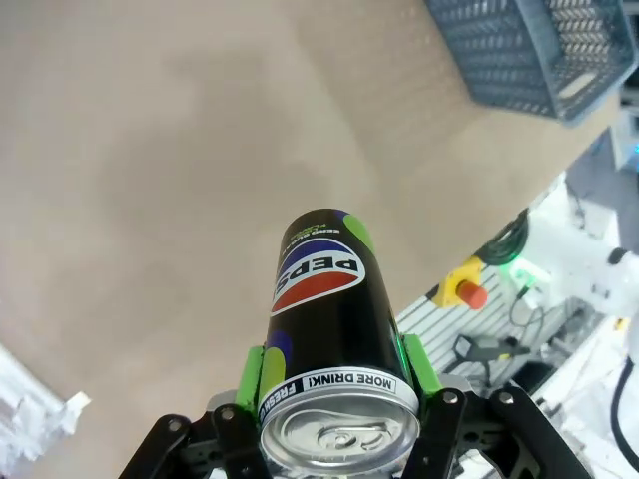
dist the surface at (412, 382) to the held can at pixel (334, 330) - 3.1 cm
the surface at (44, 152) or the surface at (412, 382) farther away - The surface at (44, 152)
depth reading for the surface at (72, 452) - 33.9 cm
